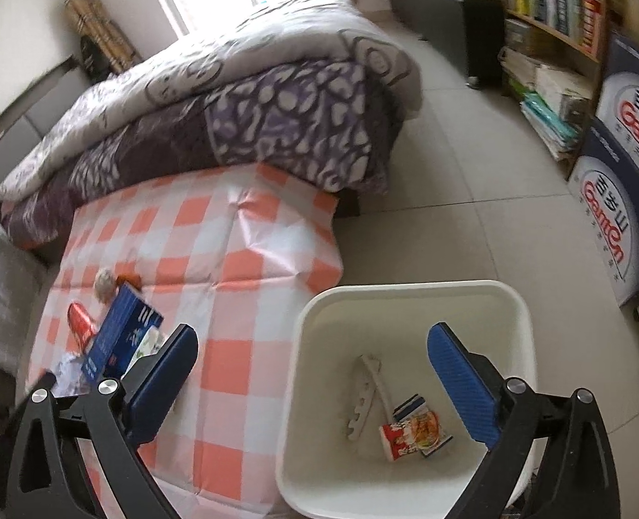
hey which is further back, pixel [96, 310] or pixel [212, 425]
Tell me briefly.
Pixel [96, 310], by depth.
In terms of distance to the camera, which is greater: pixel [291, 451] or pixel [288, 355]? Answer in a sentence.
Pixel [288, 355] is the more distant one.
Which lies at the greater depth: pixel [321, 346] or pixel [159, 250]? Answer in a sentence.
The farther one is pixel [159, 250].
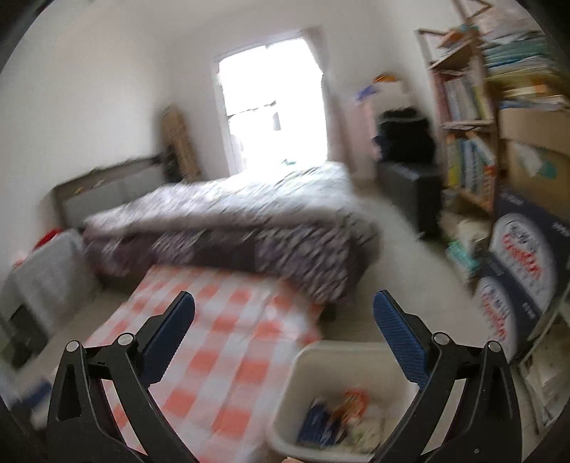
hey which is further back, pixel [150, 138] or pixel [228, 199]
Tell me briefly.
Pixel [150, 138], by depth.
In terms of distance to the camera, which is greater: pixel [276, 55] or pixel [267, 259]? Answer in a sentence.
Pixel [276, 55] is the more distant one.
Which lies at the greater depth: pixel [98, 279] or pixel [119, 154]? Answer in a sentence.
The farther one is pixel [119, 154].
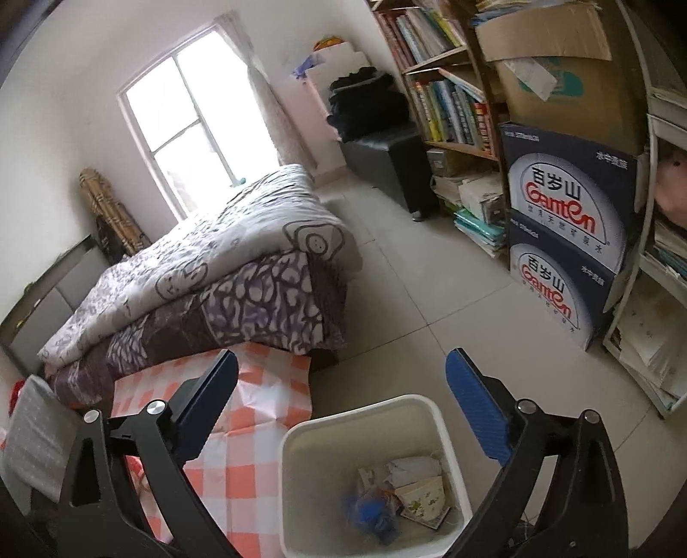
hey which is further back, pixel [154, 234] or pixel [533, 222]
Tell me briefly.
Pixel [154, 234], by depth.
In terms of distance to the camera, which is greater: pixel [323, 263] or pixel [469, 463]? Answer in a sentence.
Pixel [323, 263] is the more distant one.
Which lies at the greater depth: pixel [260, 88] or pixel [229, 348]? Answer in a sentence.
The farther one is pixel [260, 88].
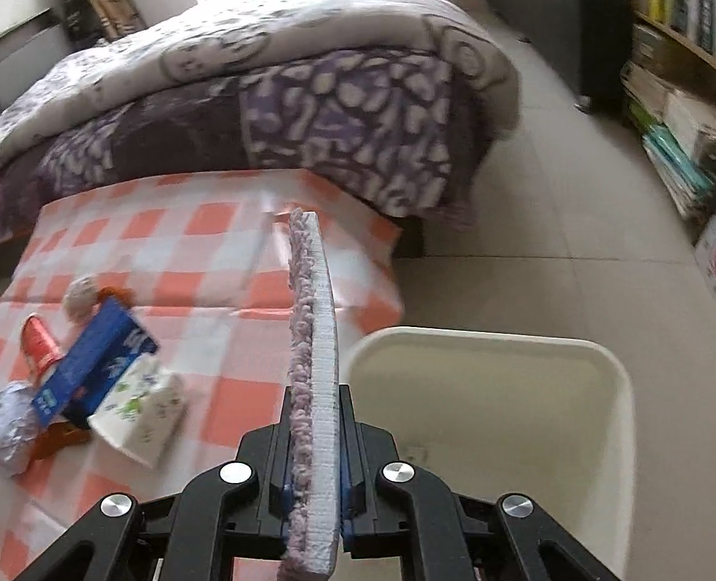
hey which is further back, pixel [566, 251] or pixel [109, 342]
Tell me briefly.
Pixel [566, 251], by depth.
